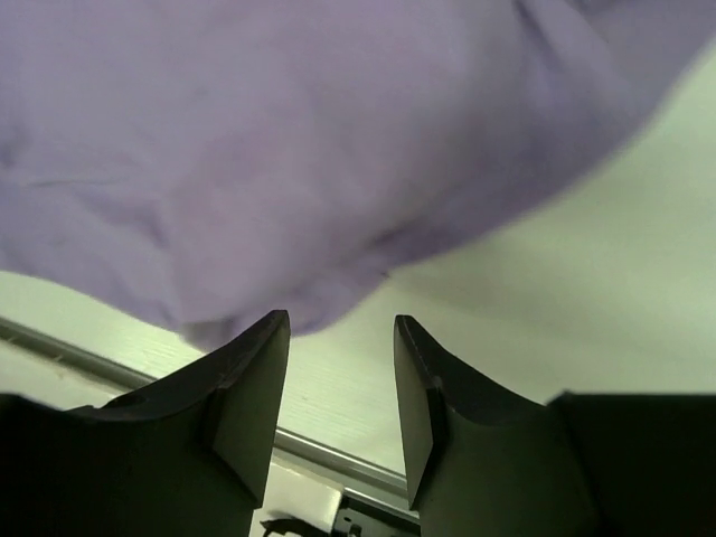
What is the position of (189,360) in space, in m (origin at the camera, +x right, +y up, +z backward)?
(-0.126, -0.064, -0.327)

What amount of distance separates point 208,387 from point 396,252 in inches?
6.16

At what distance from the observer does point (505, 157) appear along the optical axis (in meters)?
0.189

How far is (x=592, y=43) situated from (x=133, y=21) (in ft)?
0.669

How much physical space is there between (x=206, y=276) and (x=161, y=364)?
0.108 m

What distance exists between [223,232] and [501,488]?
235mm

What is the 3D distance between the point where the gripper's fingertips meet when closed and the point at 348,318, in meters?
0.111

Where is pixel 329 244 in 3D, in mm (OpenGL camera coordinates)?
(-16, 17, -238)

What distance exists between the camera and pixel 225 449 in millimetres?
76

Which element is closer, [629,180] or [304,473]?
[629,180]

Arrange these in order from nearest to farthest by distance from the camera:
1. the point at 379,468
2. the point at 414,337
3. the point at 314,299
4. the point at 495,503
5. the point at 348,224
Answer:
the point at 495,503, the point at 414,337, the point at 348,224, the point at 314,299, the point at 379,468

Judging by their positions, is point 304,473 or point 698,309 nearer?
point 698,309

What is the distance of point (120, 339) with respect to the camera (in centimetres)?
34.1

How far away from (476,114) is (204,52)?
0.427 ft

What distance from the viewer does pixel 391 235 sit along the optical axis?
0.224 meters

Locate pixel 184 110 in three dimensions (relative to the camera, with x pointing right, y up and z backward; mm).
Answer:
(-90, 85, -224)

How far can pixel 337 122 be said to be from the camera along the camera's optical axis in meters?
0.203

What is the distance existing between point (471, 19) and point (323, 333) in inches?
7.19

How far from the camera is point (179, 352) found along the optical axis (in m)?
0.326

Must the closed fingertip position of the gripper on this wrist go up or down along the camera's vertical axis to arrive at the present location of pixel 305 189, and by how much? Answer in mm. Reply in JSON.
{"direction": "up", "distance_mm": 61}

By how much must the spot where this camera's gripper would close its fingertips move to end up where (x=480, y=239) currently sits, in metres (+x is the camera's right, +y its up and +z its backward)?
(0.065, 0.034, -0.061)

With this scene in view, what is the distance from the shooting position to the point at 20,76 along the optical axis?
0.801 ft

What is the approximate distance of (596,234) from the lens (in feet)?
0.634

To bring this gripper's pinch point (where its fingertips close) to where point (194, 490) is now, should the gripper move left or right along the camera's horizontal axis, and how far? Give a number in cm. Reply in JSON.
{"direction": "left", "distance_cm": 1.8}

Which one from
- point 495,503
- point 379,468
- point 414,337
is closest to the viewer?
point 495,503

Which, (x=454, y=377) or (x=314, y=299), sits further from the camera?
(x=314, y=299)

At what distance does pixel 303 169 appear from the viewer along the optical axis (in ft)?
0.724
